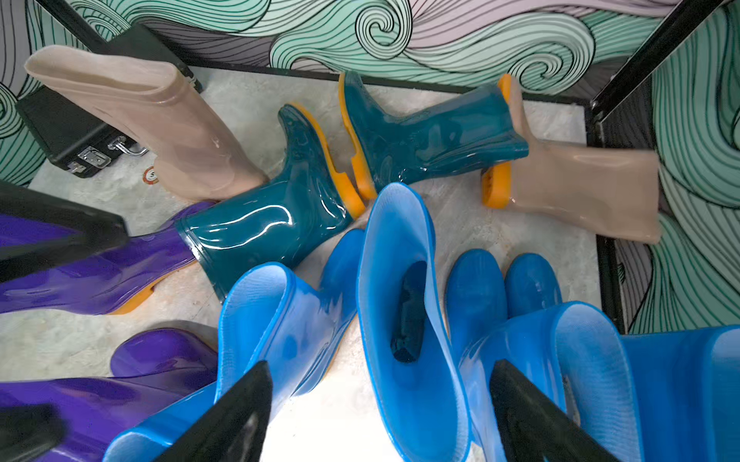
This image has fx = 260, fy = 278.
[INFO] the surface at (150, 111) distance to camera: 27.1 cm
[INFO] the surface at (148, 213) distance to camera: 50.8 cm
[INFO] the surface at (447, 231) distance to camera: 47.1 cm
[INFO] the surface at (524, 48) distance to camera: 49.9 cm
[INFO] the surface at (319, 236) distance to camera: 45.1 cm
